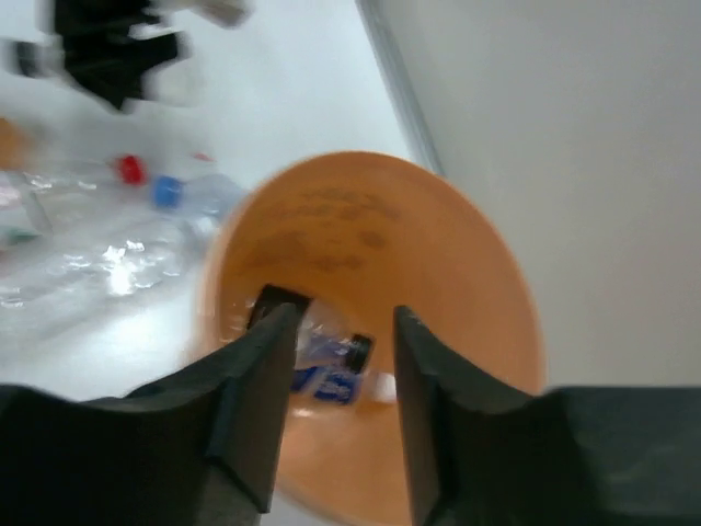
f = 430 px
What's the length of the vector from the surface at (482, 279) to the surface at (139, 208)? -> 35.4 centimeters.
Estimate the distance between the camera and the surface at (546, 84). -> 51.4 centimeters.
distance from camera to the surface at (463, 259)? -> 35.4 centimeters.
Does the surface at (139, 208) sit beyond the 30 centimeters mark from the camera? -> Yes.
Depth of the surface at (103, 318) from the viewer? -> 40.1 centimeters.
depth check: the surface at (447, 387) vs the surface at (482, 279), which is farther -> The surface at (482, 279).
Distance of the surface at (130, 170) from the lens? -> 41.9 centimeters.
